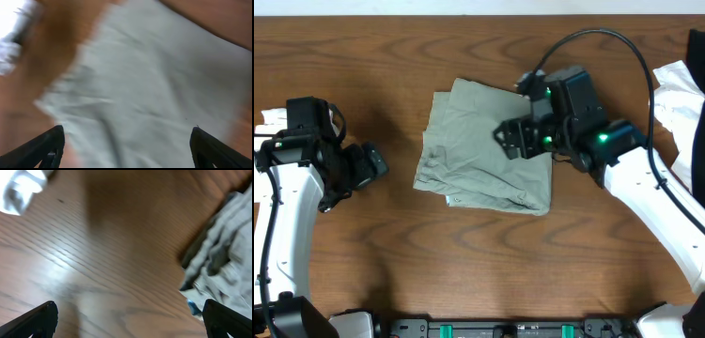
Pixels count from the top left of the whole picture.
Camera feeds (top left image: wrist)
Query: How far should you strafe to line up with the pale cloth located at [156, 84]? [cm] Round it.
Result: Right by 5 centimeters.
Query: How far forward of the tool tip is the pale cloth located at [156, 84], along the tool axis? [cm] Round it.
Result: 18 centimeters.
